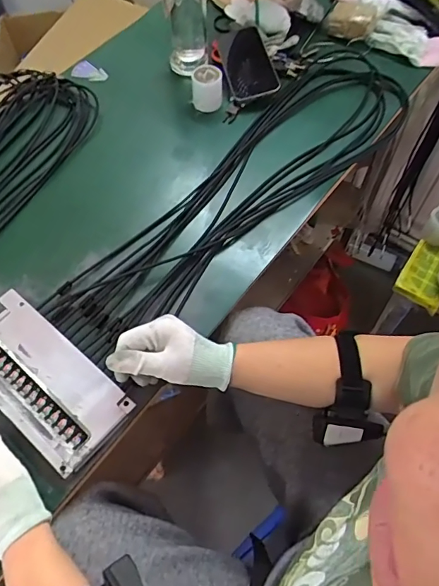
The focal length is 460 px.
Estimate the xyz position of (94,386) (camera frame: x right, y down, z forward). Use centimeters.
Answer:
(-13.6, 10.2, 50.6)

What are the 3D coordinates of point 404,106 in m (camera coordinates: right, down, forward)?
(0.304, -0.307, 0.758)

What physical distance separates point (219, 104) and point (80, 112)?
0.724 feet

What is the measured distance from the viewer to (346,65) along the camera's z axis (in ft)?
2.592

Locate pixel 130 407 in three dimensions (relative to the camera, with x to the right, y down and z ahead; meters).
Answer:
(-0.096, 0.122, 0.495)

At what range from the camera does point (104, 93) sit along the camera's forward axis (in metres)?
0.753

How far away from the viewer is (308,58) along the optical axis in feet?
2.631

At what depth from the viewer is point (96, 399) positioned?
1.635ft

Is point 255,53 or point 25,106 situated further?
point 255,53

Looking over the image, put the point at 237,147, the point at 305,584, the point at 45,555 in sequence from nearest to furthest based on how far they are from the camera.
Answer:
the point at 305,584 < the point at 45,555 < the point at 237,147

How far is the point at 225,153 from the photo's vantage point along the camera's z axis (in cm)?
70.3

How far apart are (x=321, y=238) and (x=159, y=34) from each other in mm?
587

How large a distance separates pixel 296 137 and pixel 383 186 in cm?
53.4

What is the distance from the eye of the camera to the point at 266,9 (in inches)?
31.70

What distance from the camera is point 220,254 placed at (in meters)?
0.605

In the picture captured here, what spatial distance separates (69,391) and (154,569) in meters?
0.203

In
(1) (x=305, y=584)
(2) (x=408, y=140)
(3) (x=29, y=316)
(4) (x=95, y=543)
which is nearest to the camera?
(1) (x=305, y=584)

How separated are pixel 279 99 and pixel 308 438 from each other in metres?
0.527

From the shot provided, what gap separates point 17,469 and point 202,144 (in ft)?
1.649

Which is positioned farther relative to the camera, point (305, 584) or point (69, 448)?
point (69, 448)

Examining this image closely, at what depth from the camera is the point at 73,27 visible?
1477 millimetres

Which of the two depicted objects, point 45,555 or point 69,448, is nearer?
point 45,555

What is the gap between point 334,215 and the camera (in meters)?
1.179
